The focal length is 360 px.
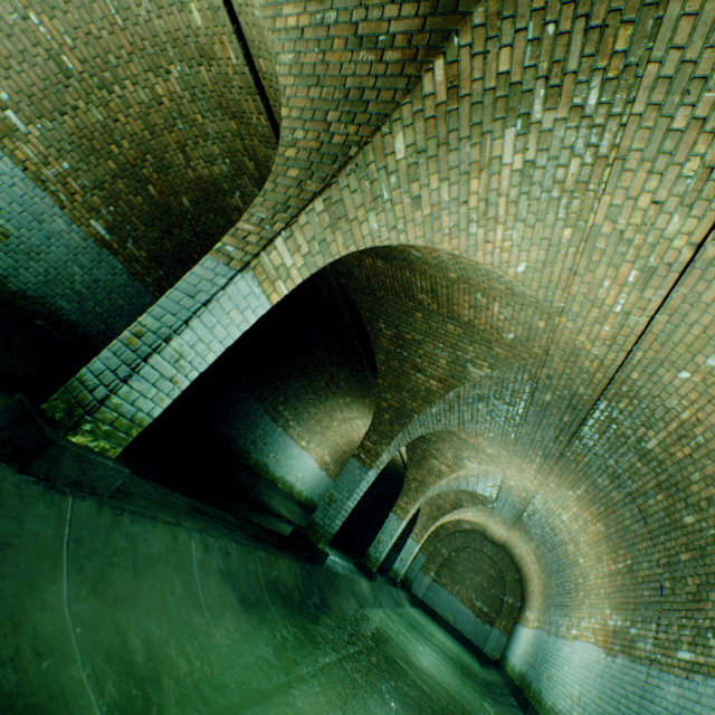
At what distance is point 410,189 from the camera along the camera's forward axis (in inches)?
130

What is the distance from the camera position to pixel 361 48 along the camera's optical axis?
2.90 meters

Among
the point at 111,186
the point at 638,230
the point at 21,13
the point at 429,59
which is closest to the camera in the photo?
the point at 429,59

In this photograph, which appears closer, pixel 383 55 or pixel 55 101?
pixel 383 55

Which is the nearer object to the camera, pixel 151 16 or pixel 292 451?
pixel 151 16

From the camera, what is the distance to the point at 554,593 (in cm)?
1081

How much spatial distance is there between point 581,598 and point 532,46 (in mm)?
10490

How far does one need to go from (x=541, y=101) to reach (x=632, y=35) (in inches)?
23.2

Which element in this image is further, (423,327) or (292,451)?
(292,451)

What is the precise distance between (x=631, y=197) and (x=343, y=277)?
4.90 meters

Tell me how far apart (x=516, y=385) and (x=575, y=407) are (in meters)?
0.94

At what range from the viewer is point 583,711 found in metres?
5.87

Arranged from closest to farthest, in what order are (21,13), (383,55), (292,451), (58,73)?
(383,55) < (21,13) < (58,73) < (292,451)

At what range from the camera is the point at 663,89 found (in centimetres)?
240

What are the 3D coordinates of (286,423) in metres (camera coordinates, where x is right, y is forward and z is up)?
(-2.51, 12.67, -2.36)

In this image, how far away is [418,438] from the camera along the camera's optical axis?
36.3 feet

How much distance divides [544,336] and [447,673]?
919 cm

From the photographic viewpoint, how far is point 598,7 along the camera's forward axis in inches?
90.9

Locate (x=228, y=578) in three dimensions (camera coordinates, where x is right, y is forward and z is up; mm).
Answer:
(-1230, 3408, -2104)

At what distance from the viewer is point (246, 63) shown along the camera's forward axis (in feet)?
14.4

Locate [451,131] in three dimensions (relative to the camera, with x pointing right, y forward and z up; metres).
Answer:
(0.79, 2.98, 1.89)

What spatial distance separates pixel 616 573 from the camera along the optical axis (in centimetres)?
661

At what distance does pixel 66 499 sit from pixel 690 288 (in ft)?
17.1
